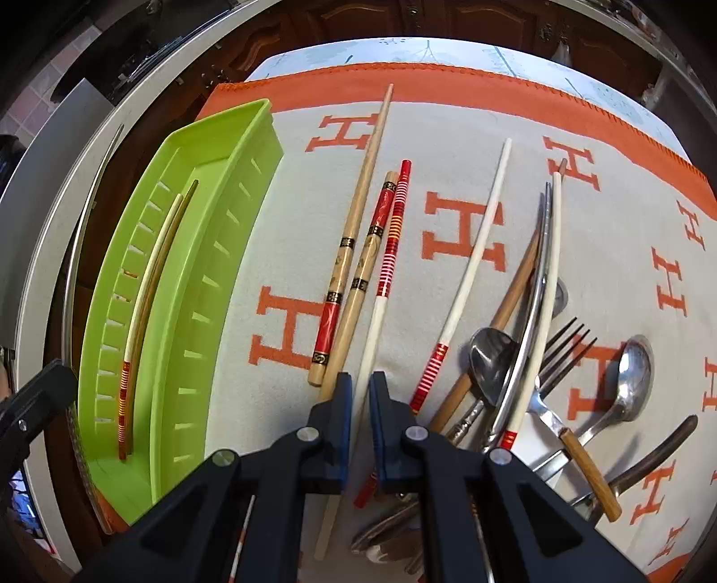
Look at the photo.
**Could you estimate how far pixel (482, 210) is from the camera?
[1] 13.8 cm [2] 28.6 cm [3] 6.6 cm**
[1]

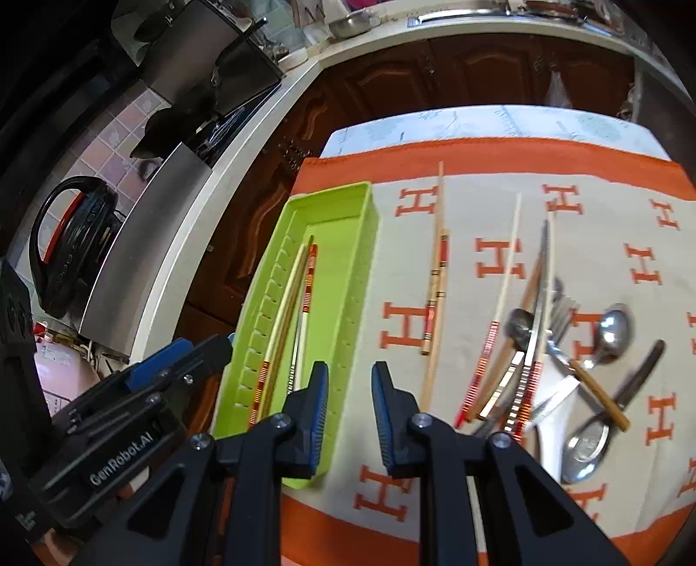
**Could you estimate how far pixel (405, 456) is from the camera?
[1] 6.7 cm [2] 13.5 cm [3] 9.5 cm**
[1]

